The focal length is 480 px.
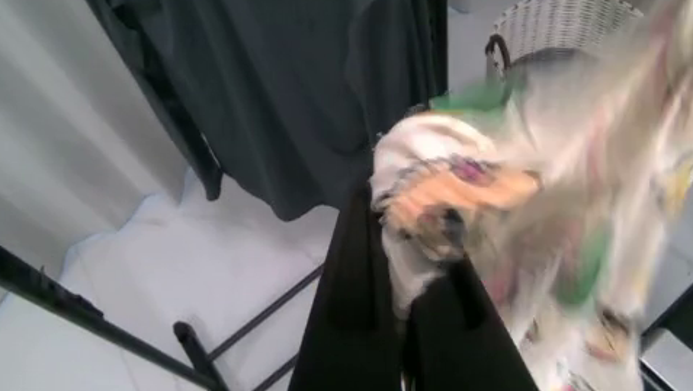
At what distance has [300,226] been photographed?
4.217 feet

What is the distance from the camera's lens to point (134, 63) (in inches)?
25.86

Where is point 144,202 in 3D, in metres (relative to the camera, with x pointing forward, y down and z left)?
(1.425, 0.022, 0.610)

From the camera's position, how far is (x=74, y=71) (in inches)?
41.71

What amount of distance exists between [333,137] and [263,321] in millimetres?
644

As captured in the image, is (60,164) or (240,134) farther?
(60,164)

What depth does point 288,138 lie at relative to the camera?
70.4 cm

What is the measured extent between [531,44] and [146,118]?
3.247 feet

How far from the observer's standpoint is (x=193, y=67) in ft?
2.096

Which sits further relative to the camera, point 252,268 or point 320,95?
point 252,268

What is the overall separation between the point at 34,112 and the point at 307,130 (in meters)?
0.782

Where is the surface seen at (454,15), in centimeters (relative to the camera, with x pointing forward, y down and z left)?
(174.7, -66.8, -40.0)

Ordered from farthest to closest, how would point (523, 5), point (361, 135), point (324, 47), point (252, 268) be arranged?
point (252, 268) → point (523, 5) → point (361, 135) → point (324, 47)

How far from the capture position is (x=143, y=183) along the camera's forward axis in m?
1.370

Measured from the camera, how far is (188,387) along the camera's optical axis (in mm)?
1086

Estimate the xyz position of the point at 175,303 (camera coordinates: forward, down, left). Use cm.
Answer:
(122.0, 27.9, 44.3)

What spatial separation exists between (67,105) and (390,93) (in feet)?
2.988

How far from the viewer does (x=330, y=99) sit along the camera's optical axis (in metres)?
0.608

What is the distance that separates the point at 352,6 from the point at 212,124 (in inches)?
13.19

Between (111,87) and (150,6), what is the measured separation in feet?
2.159

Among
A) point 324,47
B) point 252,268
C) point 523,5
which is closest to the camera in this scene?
point 324,47

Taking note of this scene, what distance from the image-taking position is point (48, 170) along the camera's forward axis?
1158 mm

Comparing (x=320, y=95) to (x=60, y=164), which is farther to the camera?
(x=60, y=164)
